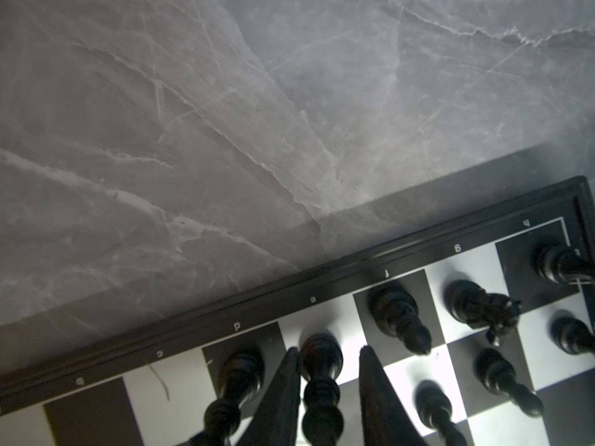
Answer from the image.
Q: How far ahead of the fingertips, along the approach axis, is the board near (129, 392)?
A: 0.2 in
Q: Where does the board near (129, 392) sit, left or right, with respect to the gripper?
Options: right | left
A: left
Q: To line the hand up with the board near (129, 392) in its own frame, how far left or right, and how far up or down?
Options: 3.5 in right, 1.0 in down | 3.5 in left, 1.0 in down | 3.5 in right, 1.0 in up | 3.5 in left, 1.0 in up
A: 3.5 in left, 1.0 in down
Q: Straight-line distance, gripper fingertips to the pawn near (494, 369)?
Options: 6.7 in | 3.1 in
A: 3.1 in
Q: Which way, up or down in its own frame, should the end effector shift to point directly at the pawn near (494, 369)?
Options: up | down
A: down
